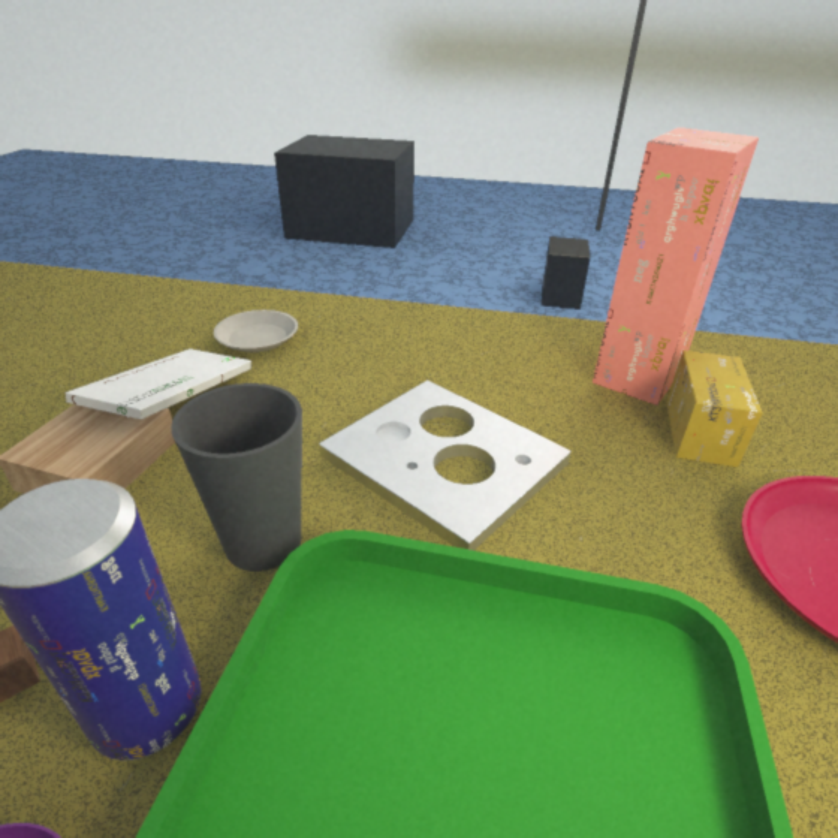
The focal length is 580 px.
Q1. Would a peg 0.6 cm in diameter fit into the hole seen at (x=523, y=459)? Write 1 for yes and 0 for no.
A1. 1

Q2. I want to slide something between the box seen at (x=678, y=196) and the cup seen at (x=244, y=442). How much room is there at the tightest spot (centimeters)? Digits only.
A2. 29.8

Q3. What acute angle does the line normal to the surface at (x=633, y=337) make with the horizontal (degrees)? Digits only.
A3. 0

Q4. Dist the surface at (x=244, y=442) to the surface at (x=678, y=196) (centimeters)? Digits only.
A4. 35.7

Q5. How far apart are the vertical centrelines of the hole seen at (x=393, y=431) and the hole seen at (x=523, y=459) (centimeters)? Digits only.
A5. 10.3

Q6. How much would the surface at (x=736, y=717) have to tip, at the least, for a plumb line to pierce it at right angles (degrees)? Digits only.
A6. 89

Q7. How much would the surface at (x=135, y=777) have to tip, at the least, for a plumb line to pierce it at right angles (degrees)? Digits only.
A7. 0

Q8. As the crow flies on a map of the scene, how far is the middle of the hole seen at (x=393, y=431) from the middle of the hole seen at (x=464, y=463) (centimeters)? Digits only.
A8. 6.6

